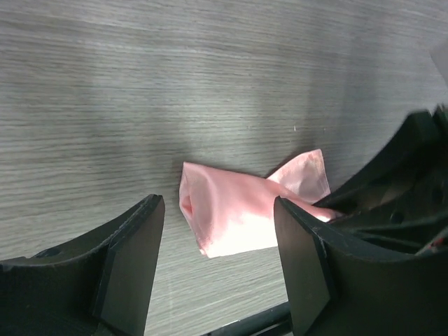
the pink napkin at <226, 206> forward separation from the fingertips along the tool axis (centimetres): 1.4
lateral gap from the gripper to the pink napkin at <226, 206> (centimetres): right 0.5
